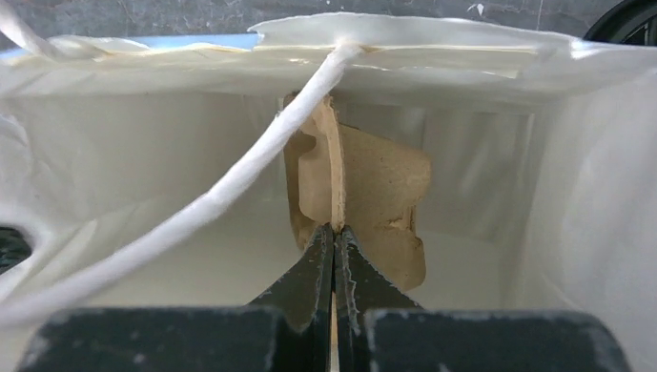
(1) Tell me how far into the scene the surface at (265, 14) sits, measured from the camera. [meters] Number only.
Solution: 0.373
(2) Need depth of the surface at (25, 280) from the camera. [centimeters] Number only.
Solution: 16.5
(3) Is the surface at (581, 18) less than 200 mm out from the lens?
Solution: no
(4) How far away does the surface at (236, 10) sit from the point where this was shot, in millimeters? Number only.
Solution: 382
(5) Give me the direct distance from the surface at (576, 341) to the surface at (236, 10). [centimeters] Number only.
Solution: 40.5
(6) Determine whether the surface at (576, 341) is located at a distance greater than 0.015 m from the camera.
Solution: yes
